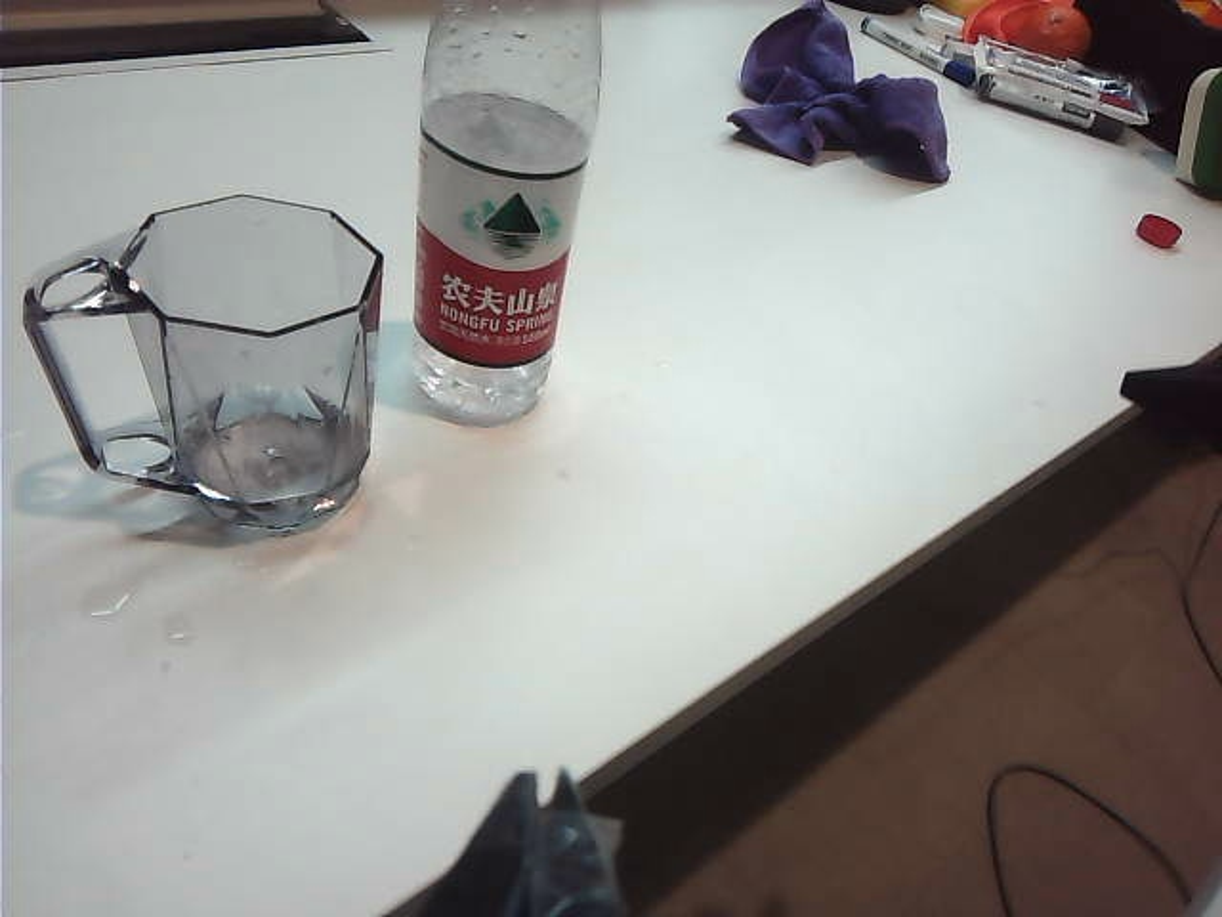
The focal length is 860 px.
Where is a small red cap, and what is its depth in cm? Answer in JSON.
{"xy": [1156, 230], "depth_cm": 69.9}
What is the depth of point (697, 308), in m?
0.51
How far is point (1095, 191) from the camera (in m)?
0.76
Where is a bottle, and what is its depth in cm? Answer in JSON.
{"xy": [510, 65], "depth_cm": 29.9}
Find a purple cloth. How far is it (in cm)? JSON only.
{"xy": [812, 109], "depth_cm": 67.4}
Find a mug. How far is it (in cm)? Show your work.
Pixel: (249, 297)
Endpoints: (188, 491), (210, 202)
Apparent size = sqrt((210 - 188)**2 + (491 - 202)**2) = 290 px
Physical size ~ 10.4 cm
Distance from the camera = focal length * physical size / apparent size = 860 * 10.4 / 290 = 30.8 cm
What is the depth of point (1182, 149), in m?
0.81
